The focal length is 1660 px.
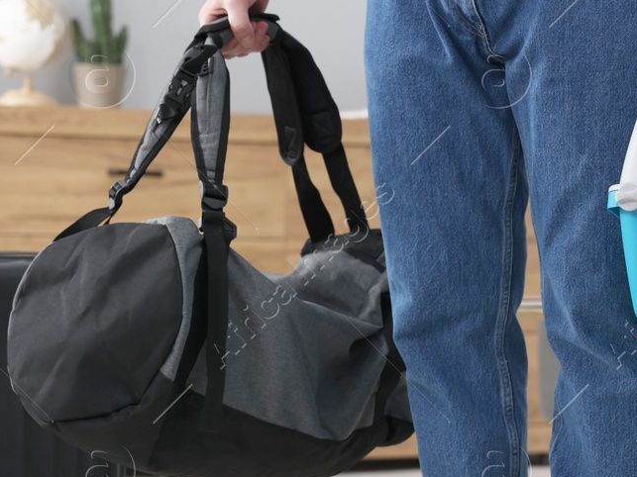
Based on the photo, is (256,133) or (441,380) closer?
(441,380)

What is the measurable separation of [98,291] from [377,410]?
311mm

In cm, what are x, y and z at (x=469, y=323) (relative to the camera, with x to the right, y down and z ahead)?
(14, 8, 154)

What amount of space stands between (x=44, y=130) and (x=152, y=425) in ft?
6.93

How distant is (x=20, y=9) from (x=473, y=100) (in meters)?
2.42

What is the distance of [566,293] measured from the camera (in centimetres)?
148

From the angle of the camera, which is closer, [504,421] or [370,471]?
[504,421]

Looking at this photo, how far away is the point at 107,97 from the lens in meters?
3.95

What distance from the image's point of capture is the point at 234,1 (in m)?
1.64

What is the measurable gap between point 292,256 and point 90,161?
0.51m

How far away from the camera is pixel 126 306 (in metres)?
1.49

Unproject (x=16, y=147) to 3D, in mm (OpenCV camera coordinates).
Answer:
(-638, -191, 3504)

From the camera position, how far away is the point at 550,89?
1455 millimetres

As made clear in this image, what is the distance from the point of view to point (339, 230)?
3.93 m

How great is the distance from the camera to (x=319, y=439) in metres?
1.56

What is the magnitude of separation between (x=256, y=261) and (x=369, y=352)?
2.05 meters

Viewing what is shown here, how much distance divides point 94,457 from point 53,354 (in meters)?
0.39

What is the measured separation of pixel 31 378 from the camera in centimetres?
149

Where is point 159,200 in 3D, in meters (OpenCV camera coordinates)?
(-0.35, -0.08, 3.62)

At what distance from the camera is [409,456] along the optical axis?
154 inches

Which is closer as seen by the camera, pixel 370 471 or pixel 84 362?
pixel 84 362
